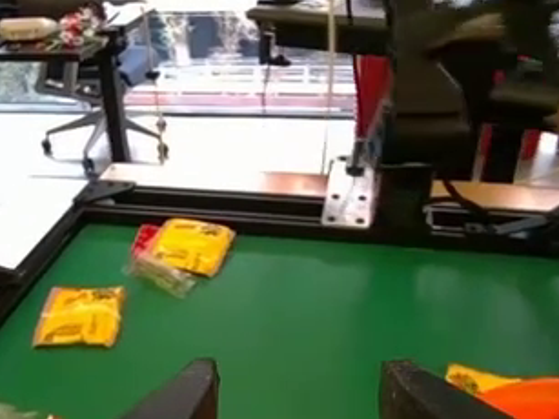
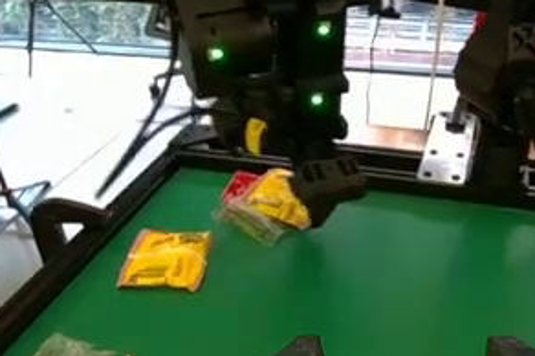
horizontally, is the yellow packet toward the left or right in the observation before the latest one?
left
